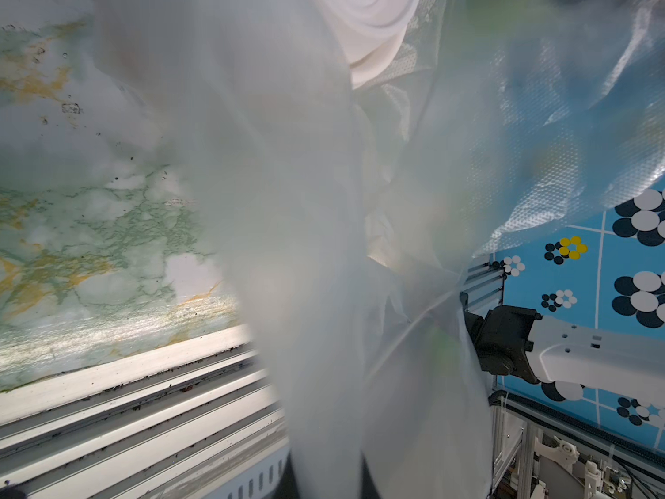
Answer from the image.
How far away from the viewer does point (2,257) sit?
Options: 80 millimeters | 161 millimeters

161 millimeters

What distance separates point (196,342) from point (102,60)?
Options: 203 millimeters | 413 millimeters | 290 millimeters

203 millimeters

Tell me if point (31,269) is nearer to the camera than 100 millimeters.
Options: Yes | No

No

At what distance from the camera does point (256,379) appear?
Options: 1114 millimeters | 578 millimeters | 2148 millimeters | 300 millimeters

300 millimeters

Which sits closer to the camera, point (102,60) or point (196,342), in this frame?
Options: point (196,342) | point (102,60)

point (102,60)

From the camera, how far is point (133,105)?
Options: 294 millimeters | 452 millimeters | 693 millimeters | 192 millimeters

192 millimeters

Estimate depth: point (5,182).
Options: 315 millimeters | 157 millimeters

157 millimeters

